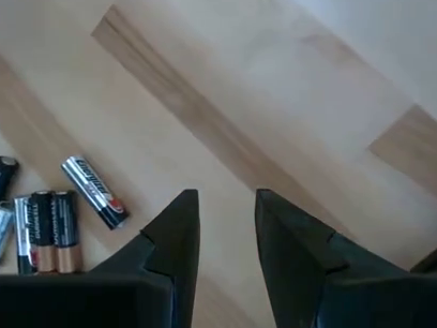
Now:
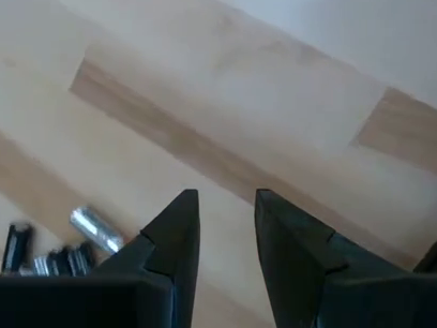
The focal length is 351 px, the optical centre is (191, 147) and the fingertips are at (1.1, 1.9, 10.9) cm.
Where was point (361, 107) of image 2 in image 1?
[382, 117]
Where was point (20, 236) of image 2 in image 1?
[5, 171]
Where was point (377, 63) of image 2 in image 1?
[408, 78]
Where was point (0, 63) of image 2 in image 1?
out of view
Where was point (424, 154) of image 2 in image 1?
[430, 177]
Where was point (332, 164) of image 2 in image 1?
[340, 166]
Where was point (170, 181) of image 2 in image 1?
[174, 151]
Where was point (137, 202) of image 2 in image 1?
[134, 162]
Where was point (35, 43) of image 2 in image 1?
out of view
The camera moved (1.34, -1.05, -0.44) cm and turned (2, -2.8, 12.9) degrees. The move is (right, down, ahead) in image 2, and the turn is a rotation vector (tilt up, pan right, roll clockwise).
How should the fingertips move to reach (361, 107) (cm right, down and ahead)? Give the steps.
Same point in image 1: (382, 117)
Lens distortion: small
Corrected for the turn = (382, 117) rotated by (-2, 2.8, -12.9) degrees = (393, 84)
Parallax in x = 393 - 361 = 32 px
Pixels from centre = 393 - 191 = 202 px
Depth = (focal length × move right - pixels from centre × move ahead) / parallax = (351 × 1.34 - 202 × (-0.44)) / 32 = (470.34 - (-88.88)) / 32 = 559.22 / 32 = 17.5 cm
Right of the camera = (x - centre x) × depth / focal length = (361 - 191) × 17.5 / 351 = 8.5 cm
Down from the camera = (y - centre y) × depth / focal length = (107 - 147) × 17.5 / 351 = -2.0 cm
Offset = (right, down, depth) - fingertips = (8.5, -2.0, 17.5) - (1.1, 1.9, 10.9) = (7.4, -3.9, 6.6) cm
Between the fingers? no
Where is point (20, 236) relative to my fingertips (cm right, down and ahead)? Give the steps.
Same point in image 1: (5, 171)
Lens distortion: small
Corrected for the turn = (5, 171) rotated by (-2, 2.8, -12.9) degrees = (37, 221)
Parallax in x = 37 - 20 = 17 px
Pixels from centre = 37 - 191 = -154 px
Depth = (focal length × move right - pixels from centre × move ahead) / parallax = (351 × 1.34 - (-154) × (-0.44)) / 17 = (470.34 - 67.76) / 17 = 402.58 / 17 = 23.7 cm
Right of the camera = (x - centre x) × depth / focal length = (20 - 191) × 23.7 / 351 = -11.5 cm
Down from the camera = (y - centre y) × depth / focal length = (236 - 147) × 23.7 / 351 = 6.0 cm
Offset = (right, down, depth) - fingertips = (-11.5, 6.0, 23.7) - (1.1, 1.9, 10.9) = (-12.6, 4.1, 12.8) cm
Between the fingers? no
